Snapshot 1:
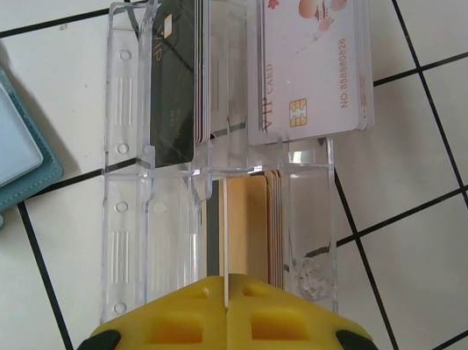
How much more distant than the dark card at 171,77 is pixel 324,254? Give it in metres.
~0.071 m
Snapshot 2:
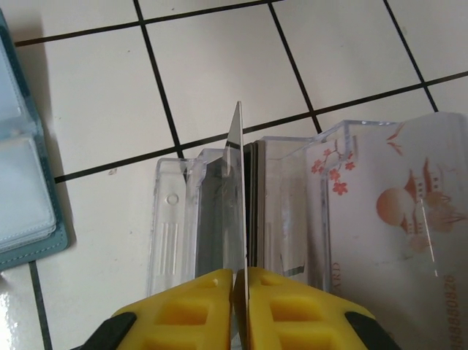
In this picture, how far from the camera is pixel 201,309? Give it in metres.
~0.069 m
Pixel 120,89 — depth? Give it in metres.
~0.194 m
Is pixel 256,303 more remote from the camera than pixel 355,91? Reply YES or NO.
NO
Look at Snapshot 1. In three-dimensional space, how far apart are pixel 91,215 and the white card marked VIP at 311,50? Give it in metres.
~0.156 m
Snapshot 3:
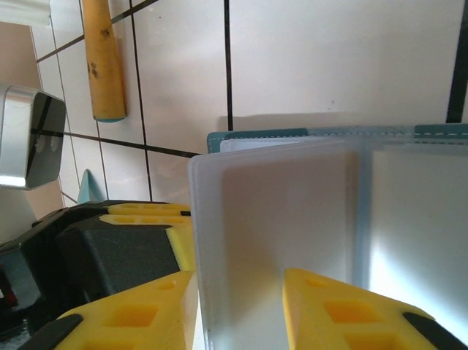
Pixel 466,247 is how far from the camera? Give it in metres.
~0.090 m
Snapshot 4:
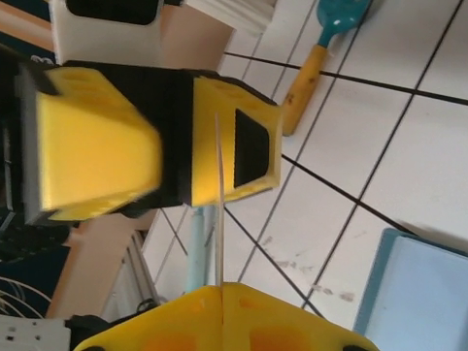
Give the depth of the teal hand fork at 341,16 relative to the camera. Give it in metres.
~0.382 m
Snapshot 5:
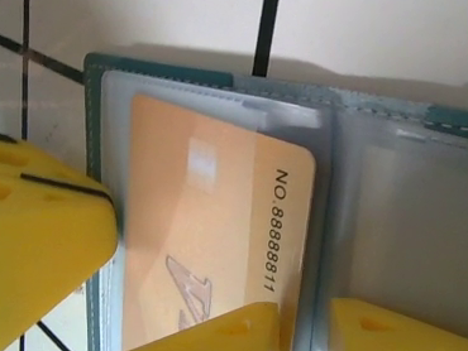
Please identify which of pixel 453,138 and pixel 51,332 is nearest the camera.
Pixel 453,138
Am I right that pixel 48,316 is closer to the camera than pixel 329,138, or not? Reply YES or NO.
NO
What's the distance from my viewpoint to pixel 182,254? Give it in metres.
~0.120 m
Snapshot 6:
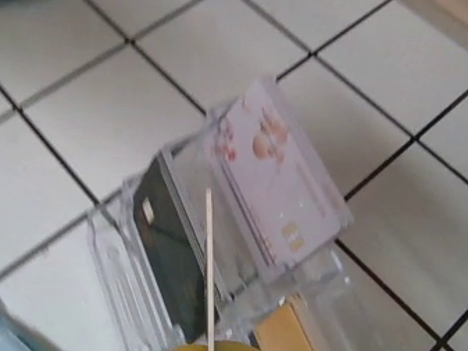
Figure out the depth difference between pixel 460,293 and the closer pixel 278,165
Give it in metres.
~0.088 m
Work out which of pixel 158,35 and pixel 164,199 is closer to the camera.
Pixel 164,199
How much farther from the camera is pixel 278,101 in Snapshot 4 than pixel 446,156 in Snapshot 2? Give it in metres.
0.388 m
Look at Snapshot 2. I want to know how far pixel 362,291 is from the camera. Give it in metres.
~0.097 m
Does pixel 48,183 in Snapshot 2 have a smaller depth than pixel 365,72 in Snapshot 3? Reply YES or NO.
NO
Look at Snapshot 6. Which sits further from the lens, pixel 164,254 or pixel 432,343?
Pixel 432,343
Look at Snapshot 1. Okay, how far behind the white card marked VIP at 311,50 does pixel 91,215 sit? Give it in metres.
~0.066 m
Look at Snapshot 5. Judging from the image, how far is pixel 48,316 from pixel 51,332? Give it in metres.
~0.007 m
